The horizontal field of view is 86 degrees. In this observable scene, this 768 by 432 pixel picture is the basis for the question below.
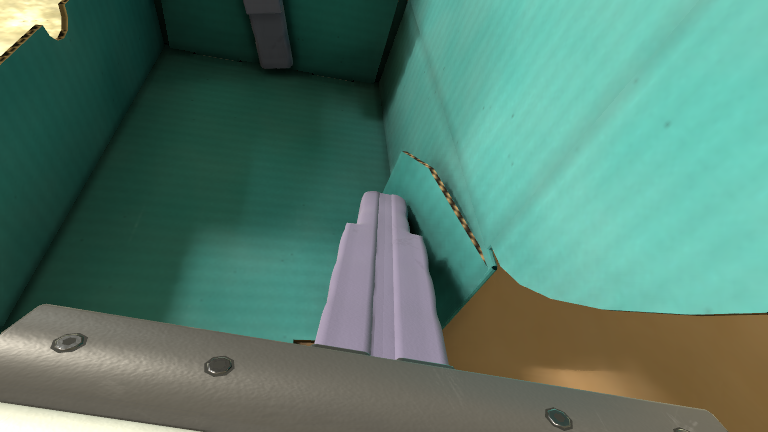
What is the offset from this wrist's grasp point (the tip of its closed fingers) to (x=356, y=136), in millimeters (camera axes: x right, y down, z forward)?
(-19, -58, 94)

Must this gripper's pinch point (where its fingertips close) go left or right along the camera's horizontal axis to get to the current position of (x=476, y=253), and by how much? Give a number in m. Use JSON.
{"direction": "right", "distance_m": 0.036}

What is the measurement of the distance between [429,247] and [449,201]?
0.082ft

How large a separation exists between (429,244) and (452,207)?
0.024 metres

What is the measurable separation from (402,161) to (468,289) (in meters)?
0.077

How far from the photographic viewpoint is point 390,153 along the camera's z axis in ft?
0.955

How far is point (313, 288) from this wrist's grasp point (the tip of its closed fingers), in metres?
0.050

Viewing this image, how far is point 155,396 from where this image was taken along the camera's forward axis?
0.061 meters

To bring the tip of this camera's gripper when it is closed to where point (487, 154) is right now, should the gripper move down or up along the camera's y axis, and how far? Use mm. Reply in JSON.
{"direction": "up", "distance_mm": 24}

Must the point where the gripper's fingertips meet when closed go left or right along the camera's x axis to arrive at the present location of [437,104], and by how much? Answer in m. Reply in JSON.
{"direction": "right", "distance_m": 0.030}

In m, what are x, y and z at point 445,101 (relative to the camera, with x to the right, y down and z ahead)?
(0.031, -0.058, 0.212)

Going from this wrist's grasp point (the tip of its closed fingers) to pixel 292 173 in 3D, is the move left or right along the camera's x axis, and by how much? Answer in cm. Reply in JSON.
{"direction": "left", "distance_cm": 5.6}

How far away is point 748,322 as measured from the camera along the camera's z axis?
274mm

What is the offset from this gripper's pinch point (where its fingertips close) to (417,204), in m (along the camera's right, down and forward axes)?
(0.017, -0.005, -0.014)

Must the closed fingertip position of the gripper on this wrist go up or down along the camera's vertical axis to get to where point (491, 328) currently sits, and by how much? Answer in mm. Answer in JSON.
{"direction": "down", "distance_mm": 61}

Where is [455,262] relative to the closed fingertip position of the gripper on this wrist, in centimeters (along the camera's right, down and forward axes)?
(3.0, 1.9, -4.1)

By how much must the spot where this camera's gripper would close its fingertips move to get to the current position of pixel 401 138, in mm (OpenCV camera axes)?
(13, -51, 64)

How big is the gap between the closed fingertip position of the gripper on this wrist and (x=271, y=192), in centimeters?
7.7

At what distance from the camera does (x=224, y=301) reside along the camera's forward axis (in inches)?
7.61

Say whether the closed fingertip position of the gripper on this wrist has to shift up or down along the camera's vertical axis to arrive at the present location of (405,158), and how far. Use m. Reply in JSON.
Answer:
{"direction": "up", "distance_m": 0.028}
